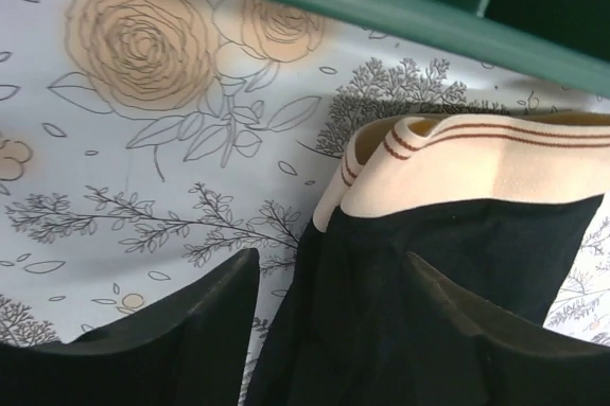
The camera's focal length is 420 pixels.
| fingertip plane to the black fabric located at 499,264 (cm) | 2.6 |
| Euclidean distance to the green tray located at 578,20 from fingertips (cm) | 10.4 |
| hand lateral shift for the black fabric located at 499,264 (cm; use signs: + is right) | +8.1 |
